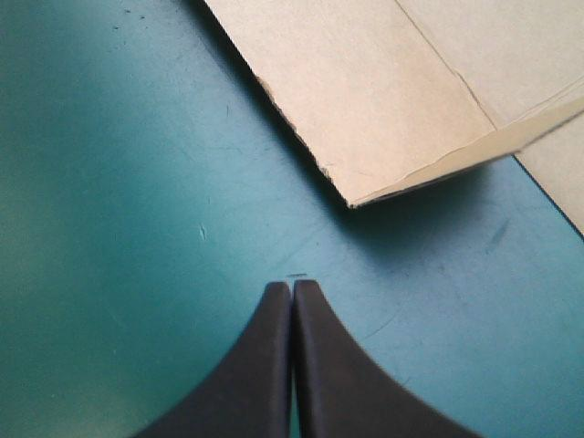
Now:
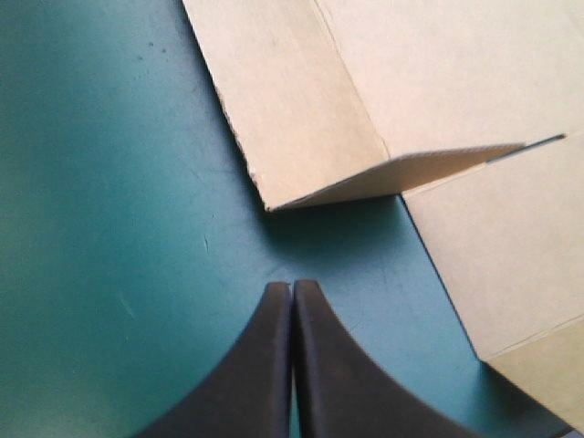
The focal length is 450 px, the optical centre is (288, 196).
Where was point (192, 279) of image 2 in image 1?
[187, 276]
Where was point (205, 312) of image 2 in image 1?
[204, 314]
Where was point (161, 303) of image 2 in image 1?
[152, 306]
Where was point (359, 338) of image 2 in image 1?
[391, 335]
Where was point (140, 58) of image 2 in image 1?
[116, 28]
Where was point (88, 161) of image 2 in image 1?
[61, 147]
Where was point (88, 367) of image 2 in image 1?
[70, 386]
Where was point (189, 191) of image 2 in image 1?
[178, 173]
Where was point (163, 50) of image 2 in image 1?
[142, 17]
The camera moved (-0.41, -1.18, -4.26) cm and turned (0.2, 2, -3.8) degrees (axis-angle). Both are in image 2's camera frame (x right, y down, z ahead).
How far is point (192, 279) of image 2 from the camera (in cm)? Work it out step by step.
Same point in image 1: (187, 276)
Lens distortion: small
Without the rotation = (187, 276) rotated by (-0.2, -2, 3.8) degrees = (165, 271)
Disparity in x = 165 - 192 = -27 px
Pixels from centre = 165 - 288 = -123 px
Depth = (focal length * move right - pixels from centre * move ahead) / disparity = (450 * (-0.41) - (-123) * (-4.26)) / (-27) = (-184.5 - 523.98) / (-27) = -708.48 / (-27) = 26.2 cm
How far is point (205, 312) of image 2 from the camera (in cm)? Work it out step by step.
Same point in image 1: (204, 314)
Lens distortion: small
Without the rotation = (204, 314) rotated by (-0.2, -2, 3.8) degrees = (180, 310)
Disparity in x = 180 - 205 = -25 px
Pixels from centre = 180 - 288 = -108 px
Depth = (focal length * move right - pixels from centre * move ahead) / disparity = (450 * (-0.41) - (-108) * (-4.26)) / (-25) = (-184.5 - 460.08) / (-25) = -644.58 / (-25) = 25.8 cm
